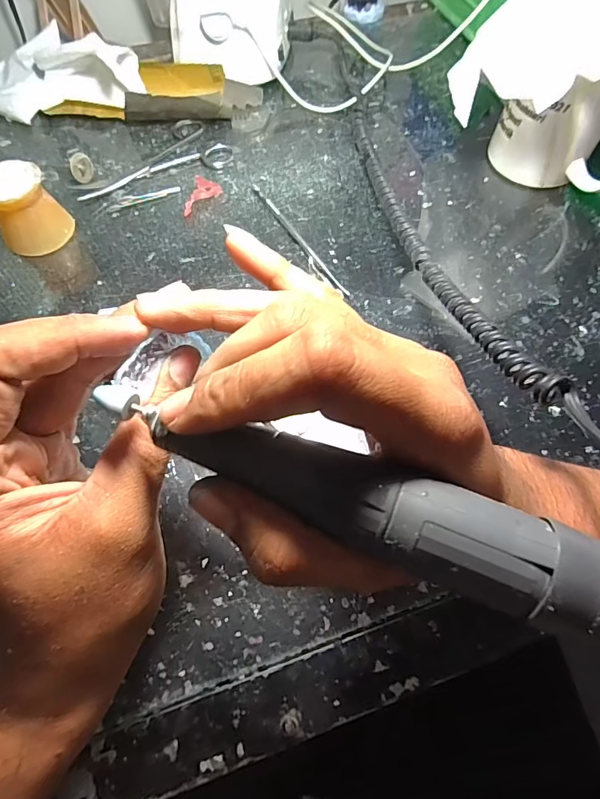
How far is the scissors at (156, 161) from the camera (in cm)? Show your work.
Opposite edges: (77, 200), (204, 128)
Actual size across the view ≈ 12.8 cm
Size in the image = √((204 − 77)² + (200 − 128)²) = 146 px
Focal length ≈ 440 px
Depth = focal length × actual size / size in the image = 440 × 12.8 / 146 = 38.6 cm
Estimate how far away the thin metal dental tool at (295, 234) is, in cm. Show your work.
Opposite edges: (251, 188), (343, 296)
Actual size across the view ≈ 11.2 cm
Size in the image = √((343 − 251)² + (296 − 188)²) = 142 px
Depth = focal length × actual size / size in the image = 440 × 11.2 / 142 = 34.7 cm
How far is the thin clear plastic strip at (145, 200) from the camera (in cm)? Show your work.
Opposite edges: (104, 210), (180, 187)
Actual size across the view ≈ 6.6 cm
Size in the image = √((180 − 104)² + (210 − 187)²) = 79 px
Depth = focal length × actual size / size in the image = 440 × 6.6 / 79 = 36.8 cm
